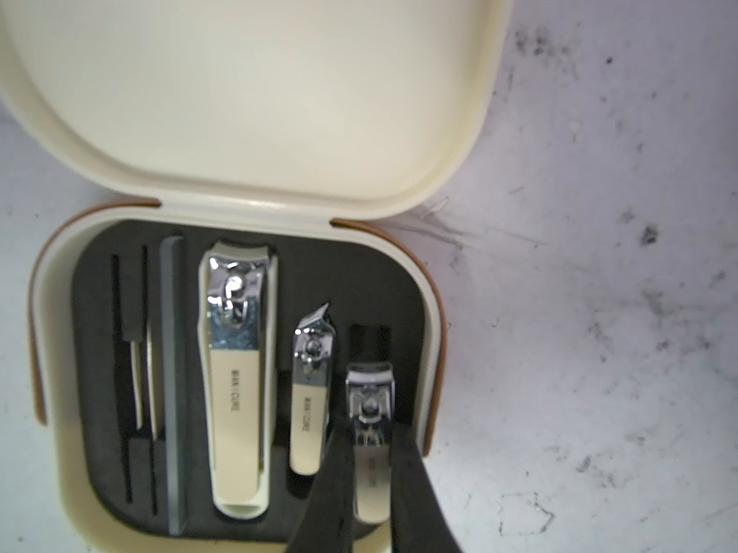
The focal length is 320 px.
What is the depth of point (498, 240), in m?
0.103
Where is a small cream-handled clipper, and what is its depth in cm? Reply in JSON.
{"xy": [315, 333], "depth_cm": 9.0}
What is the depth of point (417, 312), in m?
0.090
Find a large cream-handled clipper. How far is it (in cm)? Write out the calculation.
Position in the image: (237, 274)
Opposite edges: (203, 380), (275, 381)
Apparent span = √((275 - 203)² + (381 - 380)²) = 72 px
Actual span ≈ 2.0 cm
Depth = focal length · actual span / apparent span = 320 · 2.0 / 72 = 8.9 cm
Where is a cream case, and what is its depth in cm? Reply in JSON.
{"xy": [287, 113], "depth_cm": 7.3}
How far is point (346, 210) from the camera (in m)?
0.080
